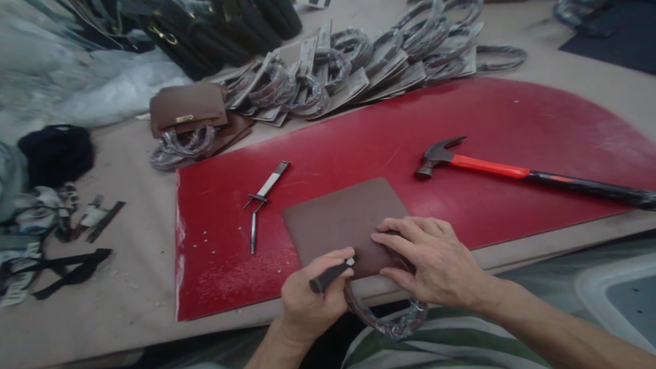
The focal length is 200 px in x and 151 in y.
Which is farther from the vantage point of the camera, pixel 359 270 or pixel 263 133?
pixel 263 133

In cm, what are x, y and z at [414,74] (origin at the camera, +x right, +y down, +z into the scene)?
(16.8, -28.4, 41.0)

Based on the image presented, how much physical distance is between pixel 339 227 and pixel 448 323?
241 millimetres

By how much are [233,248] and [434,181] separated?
357mm

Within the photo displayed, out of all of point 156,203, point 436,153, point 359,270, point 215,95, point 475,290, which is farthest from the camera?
point 215,95

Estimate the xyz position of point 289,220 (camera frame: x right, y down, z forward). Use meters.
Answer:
(-0.064, 0.080, 0.337)

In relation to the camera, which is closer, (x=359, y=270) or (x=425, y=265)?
(x=425, y=265)

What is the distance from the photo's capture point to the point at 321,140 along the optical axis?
1.361ft

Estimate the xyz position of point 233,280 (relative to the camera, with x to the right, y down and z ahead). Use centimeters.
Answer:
(-14.8, 19.9, 30.8)

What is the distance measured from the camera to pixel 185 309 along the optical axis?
0.305m

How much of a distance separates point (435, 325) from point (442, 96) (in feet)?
1.701

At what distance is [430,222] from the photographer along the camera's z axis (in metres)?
0.253

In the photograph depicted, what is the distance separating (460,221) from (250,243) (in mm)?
319

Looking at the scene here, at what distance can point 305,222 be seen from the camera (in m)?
0.327

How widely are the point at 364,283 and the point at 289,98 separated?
1.626 ft

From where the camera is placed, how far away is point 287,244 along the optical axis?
316 mm

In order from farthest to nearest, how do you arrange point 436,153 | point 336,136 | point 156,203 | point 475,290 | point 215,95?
1. point 215,95
2. point 156,203
3. point 336,136
4. point 436,153
5. point 475,290

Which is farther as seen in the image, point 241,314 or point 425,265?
point 241,314

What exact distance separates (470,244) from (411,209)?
0.301 ft

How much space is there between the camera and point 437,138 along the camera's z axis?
351 millimetres

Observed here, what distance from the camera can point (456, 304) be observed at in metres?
0.201

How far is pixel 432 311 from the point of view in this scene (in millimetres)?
319

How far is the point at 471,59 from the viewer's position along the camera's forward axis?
423 millimetres
